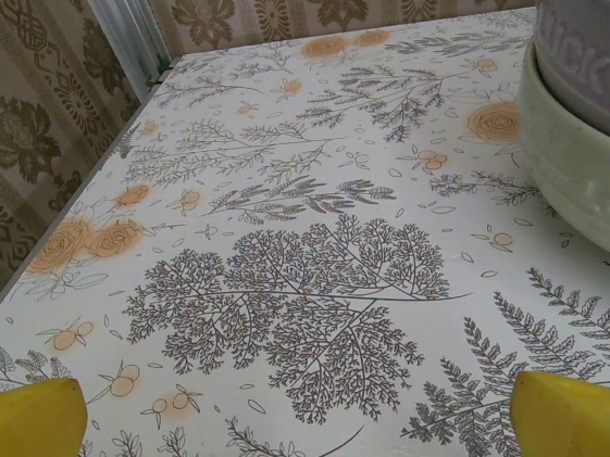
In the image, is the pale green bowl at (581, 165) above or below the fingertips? Above
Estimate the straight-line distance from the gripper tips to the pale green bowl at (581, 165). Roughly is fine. 5 in
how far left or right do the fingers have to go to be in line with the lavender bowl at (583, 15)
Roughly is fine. Right by 3 in
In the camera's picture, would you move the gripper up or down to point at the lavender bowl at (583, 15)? Up
